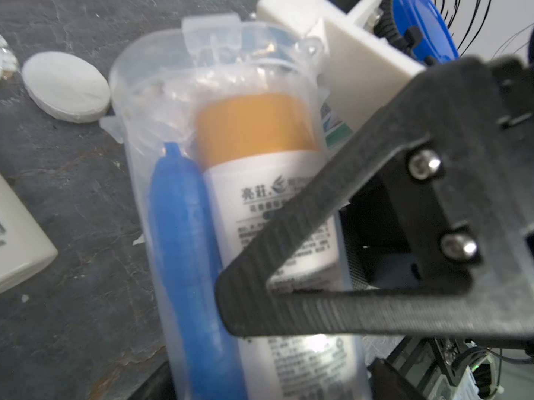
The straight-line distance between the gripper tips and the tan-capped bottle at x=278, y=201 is 6.1 cm.
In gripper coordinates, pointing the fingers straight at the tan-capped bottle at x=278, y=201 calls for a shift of 0.1 cm right and 6.0 cm up.
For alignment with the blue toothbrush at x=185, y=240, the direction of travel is left.
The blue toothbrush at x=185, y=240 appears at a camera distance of 7.5 cm.
